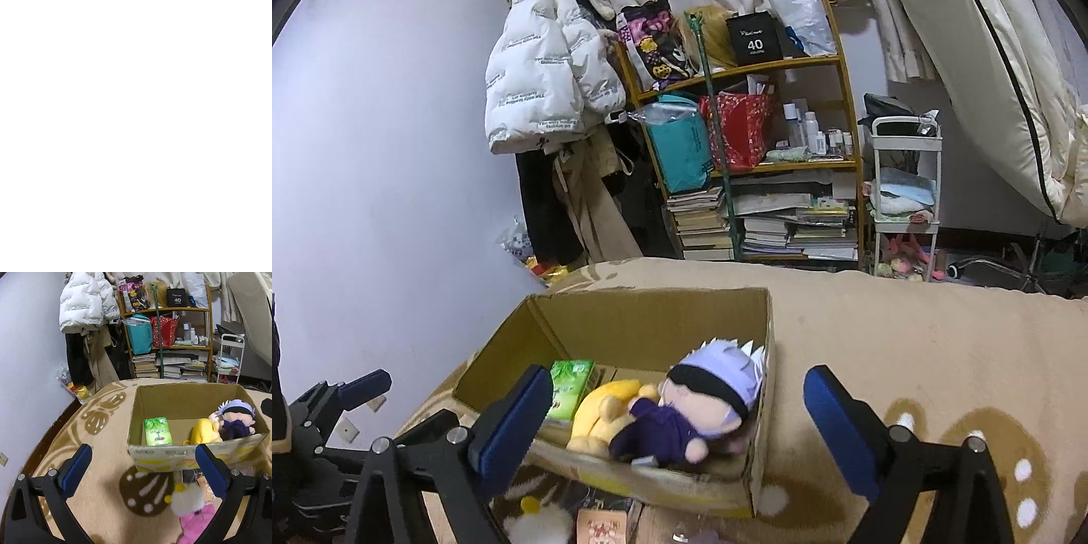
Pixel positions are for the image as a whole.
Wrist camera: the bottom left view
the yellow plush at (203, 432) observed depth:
19.1 cm
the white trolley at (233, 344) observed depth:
60.5 cm
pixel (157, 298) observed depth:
71.0 cm
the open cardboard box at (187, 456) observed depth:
17.2 cm
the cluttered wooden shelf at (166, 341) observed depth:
89.6 cm
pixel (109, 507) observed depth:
19.1 cm
